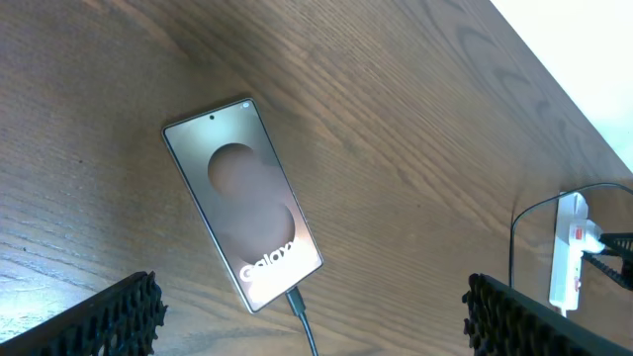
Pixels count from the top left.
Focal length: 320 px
Given the gripper's current pointing direction, how far ahead of the fingertips is the phone at <219, 142>?
A) 0.168 m B) 0.626 m C) 0.324 m D) 1.208 m

A

Is the phone at <219, 142> left or right of the robot hand?
A) left B) right

A

